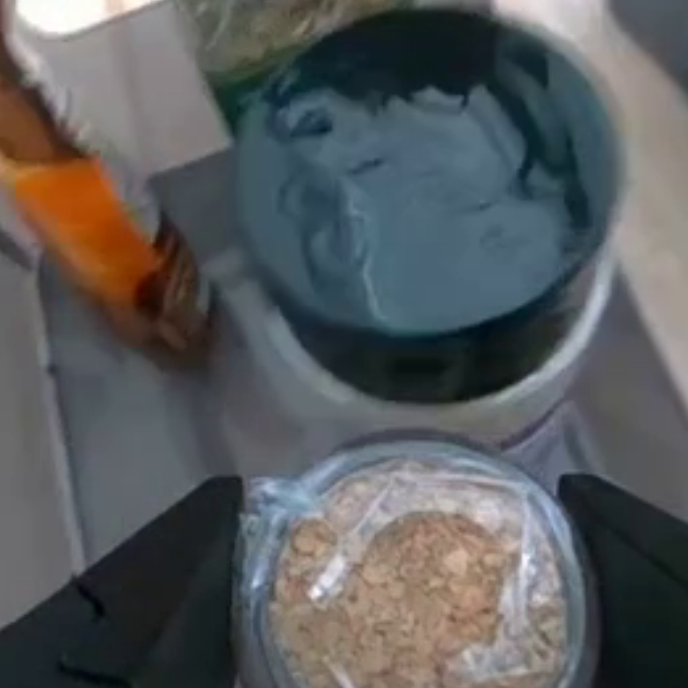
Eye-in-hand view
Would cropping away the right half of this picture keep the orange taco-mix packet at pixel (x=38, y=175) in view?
Yes.
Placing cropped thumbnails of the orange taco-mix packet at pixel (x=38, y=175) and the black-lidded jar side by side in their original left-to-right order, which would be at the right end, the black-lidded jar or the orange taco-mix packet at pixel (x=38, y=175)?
The black-lidded jar.
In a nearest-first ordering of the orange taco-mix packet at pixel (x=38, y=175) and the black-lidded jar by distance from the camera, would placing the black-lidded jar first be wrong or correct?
Correct.
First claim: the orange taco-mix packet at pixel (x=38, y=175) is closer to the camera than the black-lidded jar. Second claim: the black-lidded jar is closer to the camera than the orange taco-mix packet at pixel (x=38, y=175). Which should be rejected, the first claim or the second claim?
The first claim.
